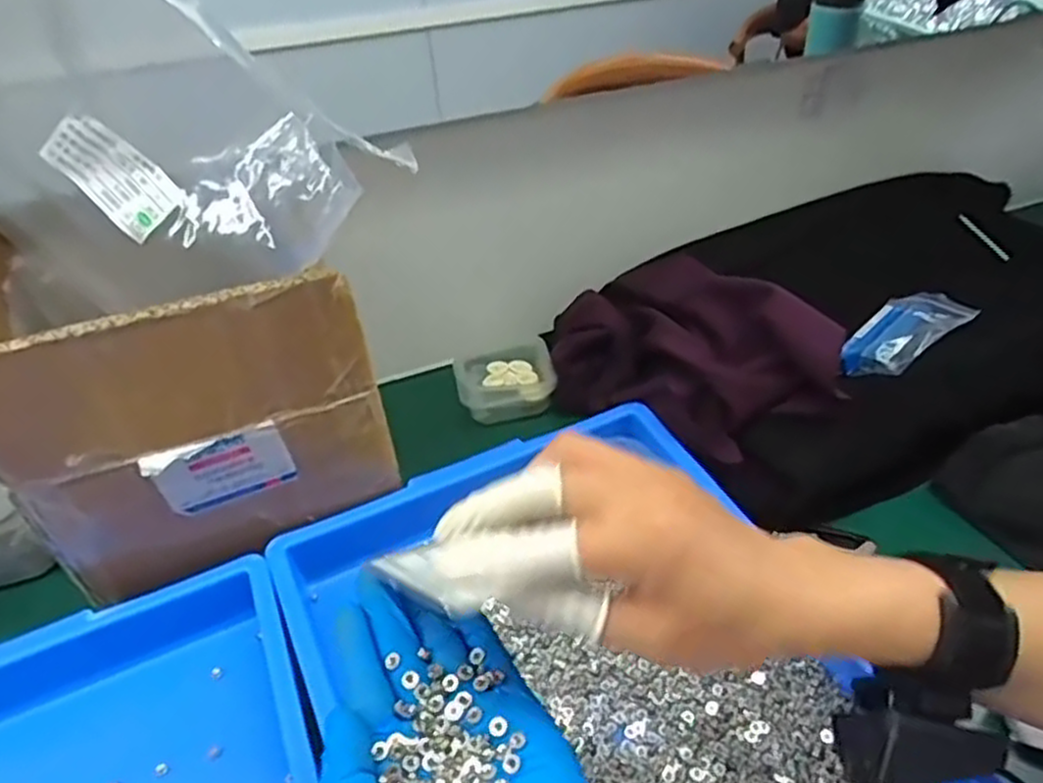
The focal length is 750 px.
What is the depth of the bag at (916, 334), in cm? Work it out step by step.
Endpoints: (844, 375), (948, 297)
Real span ≈ 10.7 cm
Apparent span = √((948 - 844)² + (375 - 297)²) = 130 px
Distance = focal length × real span / apparent span = 750 × 10.7 / 130 = 61.7 cm
